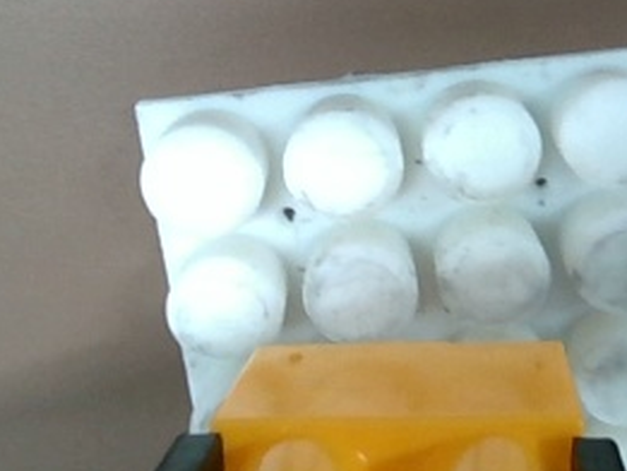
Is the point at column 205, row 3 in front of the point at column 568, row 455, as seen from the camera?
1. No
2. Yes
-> 1
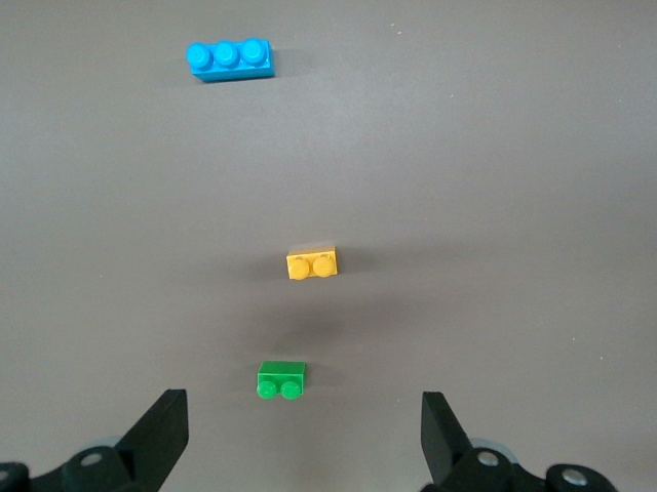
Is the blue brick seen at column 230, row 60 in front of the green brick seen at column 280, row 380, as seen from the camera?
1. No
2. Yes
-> 2
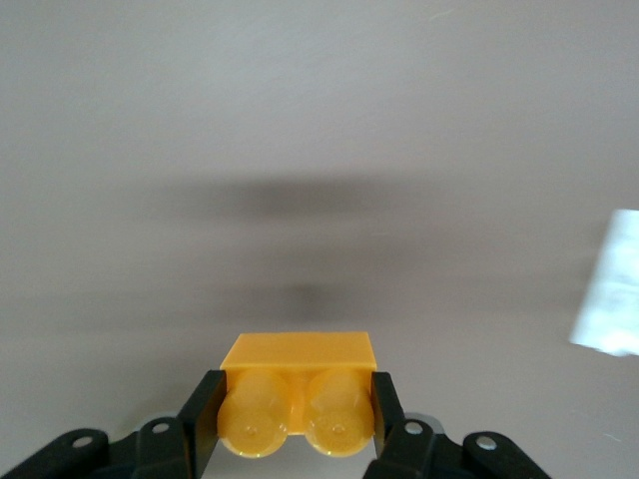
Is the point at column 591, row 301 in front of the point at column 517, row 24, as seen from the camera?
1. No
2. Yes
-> 1
